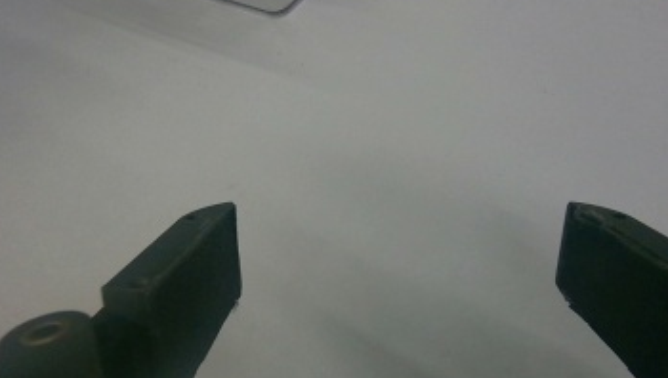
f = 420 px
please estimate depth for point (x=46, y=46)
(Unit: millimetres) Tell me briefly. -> Point (x=46, y=46) sits 248mm from the camera.
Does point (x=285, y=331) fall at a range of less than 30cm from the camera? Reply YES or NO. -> YES.
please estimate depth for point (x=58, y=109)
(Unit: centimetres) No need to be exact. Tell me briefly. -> Relative to the camera, point (x=58, y=109) sits at a depth of 21cm.
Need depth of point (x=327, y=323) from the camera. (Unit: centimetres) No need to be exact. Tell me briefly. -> The depth of point (x=327, y=323) is 13cm.
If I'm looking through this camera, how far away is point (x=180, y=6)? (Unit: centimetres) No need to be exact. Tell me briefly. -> Measured from the camera, point (x=180, y=6) is 25cm away.
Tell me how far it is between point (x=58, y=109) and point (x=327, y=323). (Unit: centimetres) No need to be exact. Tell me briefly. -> In the real scene, point (x=58, y=109) and point (x=327, y=323) are separated by 18cm, point to point.
